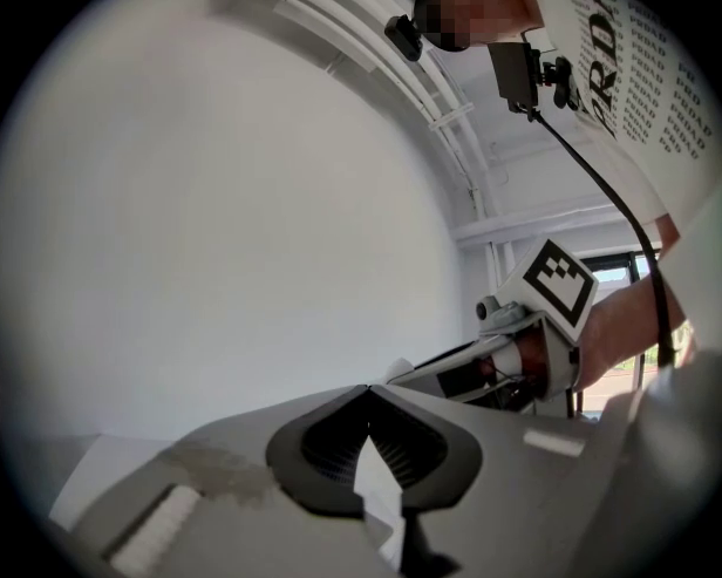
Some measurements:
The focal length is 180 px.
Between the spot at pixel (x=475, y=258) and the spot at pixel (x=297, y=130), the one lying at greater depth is the spot at pixel (x=475, y=258).
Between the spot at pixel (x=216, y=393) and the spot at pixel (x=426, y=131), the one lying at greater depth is the spot at pixel (x=426, y=131).
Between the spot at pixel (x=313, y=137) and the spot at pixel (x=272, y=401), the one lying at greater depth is the spot at pixel (x=313, y=137).
